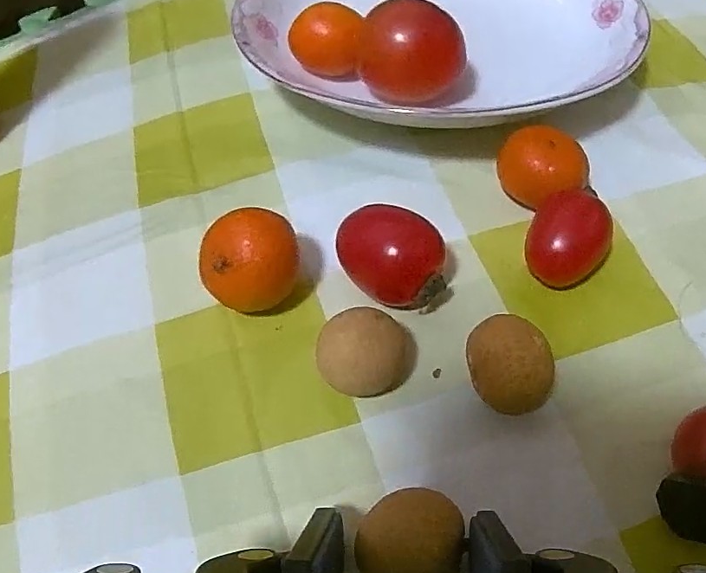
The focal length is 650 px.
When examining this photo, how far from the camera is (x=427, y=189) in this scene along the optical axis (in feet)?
0.79

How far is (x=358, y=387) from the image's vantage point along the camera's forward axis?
0.596 feet

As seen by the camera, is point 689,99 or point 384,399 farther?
point 689,99

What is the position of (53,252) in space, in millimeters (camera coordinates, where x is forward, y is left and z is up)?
(237, 118, 16)

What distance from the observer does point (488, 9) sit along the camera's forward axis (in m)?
0.30

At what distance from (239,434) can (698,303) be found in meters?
0.16

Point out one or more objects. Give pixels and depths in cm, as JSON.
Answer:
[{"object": "brown longan", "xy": [408, 544], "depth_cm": 13.7}, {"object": "large tomato", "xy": [411, 50], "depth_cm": 23.4}, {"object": "flowered white plate", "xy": [618, 53], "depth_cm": 24.9}]

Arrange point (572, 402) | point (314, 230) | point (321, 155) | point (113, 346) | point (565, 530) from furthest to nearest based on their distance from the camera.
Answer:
1. point (321, 155)
2. point (314, 230)
3. point (113, 346)
4. point (572, 402)
5. point (565, 530)

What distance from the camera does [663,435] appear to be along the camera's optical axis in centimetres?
17.5

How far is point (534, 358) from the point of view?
0.571ft

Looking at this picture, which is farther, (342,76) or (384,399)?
(342,76)

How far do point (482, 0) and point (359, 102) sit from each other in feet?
0.46

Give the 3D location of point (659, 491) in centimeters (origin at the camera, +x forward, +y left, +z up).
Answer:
(15.3, -8.2, -5.4)

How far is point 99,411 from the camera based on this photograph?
193 millimetres

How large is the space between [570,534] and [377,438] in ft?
0.20

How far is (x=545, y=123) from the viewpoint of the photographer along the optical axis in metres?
0.26

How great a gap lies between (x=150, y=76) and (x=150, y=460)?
20.3 centimetres

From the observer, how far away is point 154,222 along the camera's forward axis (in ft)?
0.79
